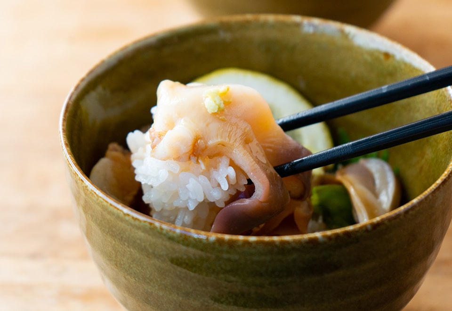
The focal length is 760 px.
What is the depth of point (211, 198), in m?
0.21
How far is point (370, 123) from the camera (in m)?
0.26
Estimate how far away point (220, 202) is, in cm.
20.9
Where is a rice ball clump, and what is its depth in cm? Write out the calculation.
Pixel: (184, 184)
Opposite edges: (132, 165), (228, 200)
Size in pixels = √((228 − 132)² + (200 − 165)²) = 102 px
Real size ≈ 2.8 cm
Depth = focal length × real size / size in pixels = 760 × 2.8 / 102 = 20.9 cm
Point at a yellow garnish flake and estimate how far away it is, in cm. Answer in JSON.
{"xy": [215, 99], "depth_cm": 20.9}
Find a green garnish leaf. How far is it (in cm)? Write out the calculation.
Pixel: (332, 205)
Opposite edges: (317, 185), (348, 225)
Size in pixels = √((348 − 317)² + (225 − 185)²) = 51 px
Real size ≈ 1.6 cm
Depth = focal length × real size / size in pixels = 760 × 1.6 / 51 = 23.8 cm
